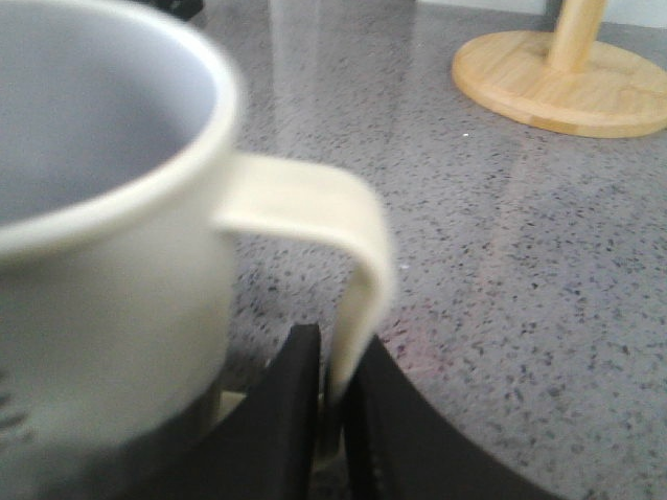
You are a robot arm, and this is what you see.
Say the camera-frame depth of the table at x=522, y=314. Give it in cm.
17.8 centimetres

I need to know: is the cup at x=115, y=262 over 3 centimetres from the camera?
yes

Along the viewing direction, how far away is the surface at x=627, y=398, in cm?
15.6 centimetres

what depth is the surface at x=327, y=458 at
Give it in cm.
12.3 centimetres

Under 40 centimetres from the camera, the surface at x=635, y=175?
yes

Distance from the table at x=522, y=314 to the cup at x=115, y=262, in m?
0.144 metres

